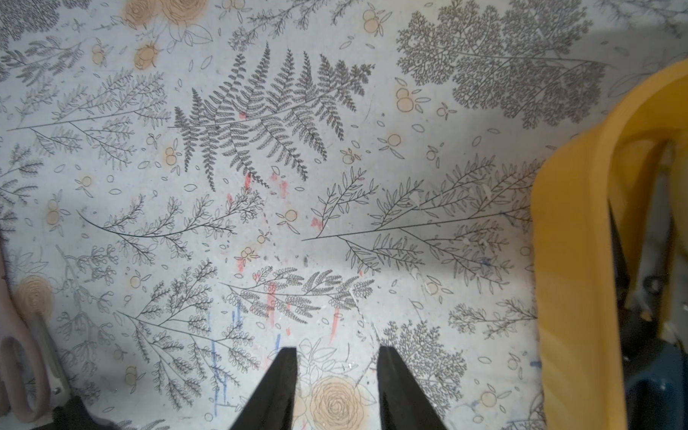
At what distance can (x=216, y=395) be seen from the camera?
0.18 meters

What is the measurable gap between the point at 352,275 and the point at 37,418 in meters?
0.26

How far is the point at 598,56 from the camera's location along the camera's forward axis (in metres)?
0.17

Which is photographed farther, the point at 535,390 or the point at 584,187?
the point at 535,390

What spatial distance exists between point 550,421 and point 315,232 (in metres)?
0.17

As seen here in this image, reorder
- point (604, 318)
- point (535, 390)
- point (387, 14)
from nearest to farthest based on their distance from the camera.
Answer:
point (604, 318), point (535, 390), point (387, 14)

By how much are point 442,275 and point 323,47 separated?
0.17m

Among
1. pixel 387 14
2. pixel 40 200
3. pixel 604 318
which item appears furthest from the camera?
pixel 40 200

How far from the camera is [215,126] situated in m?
0.19

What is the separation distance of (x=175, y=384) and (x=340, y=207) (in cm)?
17.6

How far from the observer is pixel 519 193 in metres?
0.17

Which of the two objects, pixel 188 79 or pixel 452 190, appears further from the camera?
pixel 188 79

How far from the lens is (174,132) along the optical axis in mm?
196

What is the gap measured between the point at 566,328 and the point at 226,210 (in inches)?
8.34

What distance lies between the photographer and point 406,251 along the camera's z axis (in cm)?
17.3

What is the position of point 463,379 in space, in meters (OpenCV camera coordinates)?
(0.076, 0.098, 0.165)

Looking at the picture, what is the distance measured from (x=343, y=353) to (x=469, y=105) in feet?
0.58

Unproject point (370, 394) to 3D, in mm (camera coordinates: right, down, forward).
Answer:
(17, 112, 171)

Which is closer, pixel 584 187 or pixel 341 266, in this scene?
pixel 584 187

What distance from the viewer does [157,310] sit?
0.19m

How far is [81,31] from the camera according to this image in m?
0.21

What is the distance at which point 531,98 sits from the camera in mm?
169

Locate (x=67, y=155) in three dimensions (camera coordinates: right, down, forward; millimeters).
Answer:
(-233, -47, 206)
